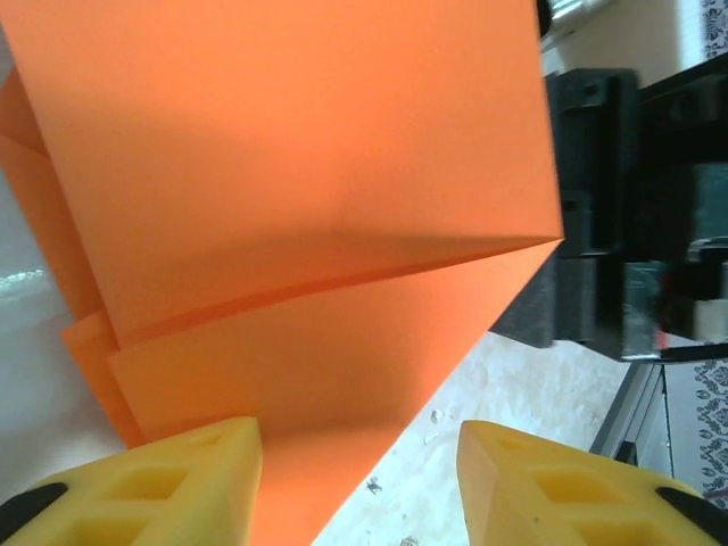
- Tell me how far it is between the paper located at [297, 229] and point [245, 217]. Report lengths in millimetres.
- Around 10mm.
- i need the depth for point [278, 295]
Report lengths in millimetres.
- Around 85mm.
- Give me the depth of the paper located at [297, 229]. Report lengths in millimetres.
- Around 83mm.
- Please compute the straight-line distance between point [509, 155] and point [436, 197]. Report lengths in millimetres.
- Around 15mm.
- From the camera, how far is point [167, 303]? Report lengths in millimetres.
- Around 82mm.
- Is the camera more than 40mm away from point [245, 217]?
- Yes.
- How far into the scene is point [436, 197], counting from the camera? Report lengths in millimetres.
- Around 84mm.
